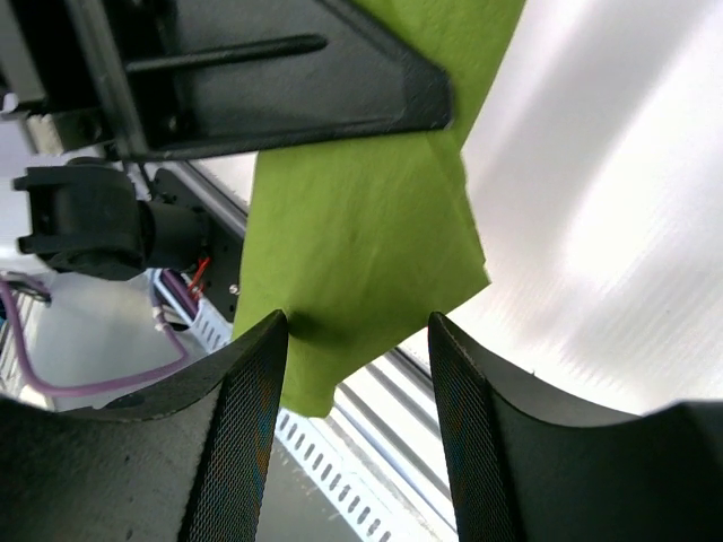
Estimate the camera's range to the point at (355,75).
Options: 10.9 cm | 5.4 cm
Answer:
10.9 cm
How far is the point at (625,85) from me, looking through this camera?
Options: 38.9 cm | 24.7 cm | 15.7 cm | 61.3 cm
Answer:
24.7 cm
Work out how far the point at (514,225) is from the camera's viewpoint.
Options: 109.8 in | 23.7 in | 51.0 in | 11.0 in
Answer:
11.0 in
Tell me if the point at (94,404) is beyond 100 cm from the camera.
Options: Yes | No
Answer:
No
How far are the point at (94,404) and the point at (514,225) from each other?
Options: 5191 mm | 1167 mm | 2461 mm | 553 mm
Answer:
553 mm
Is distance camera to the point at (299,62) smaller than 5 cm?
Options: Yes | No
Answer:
No
